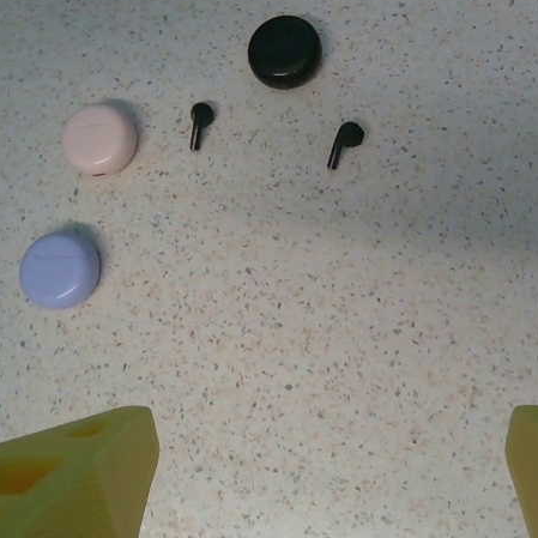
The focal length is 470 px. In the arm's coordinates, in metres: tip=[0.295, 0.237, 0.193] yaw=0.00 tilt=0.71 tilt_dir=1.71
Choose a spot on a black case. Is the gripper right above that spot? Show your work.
Black case: pixel (285, 50)
Going straight down, the gripper lands at: (367, 392)
Offset right in the image ≈ -0.045 m
Offset up in the image ≈ 0.211 m
Image right, in the arm's axes = (cos(yaw), sin(yaw)) = (cos(0.00), sin(0.00)) = (1.000, 0.000)
Image up, in the arm's axes = (-sin(yaw), cos(yaw)) = (0.000, 1.000)
Move = offset right × image right + offset up × image up = -0.045 × (1.000, 0.000) + 0.211 × (0.000, 1.000) = (-0.045, 0.211) m
Target = tip + move = (0.295, 0.237) + (-0.045, 0.211) = (0.250, 0.448) m
Length of the move = √((-0.045)² + 0.211²) = 0.216 m
Lined up (within 0.02 m)? 0.216 ≥ 0.02, so no
